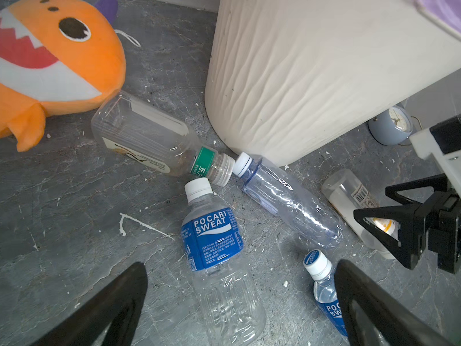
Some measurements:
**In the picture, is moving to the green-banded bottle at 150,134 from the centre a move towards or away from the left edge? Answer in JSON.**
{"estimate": "towards"}

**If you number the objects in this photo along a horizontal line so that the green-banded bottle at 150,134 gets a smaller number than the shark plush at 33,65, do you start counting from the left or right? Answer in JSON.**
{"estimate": "right"}

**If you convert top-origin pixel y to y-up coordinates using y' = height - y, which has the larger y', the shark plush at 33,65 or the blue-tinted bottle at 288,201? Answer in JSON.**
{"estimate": "the shark plush"}

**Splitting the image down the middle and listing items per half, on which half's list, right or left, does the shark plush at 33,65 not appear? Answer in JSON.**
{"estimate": "right"}

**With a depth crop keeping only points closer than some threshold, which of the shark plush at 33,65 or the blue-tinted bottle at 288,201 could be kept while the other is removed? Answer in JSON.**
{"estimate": "the shark plush"}

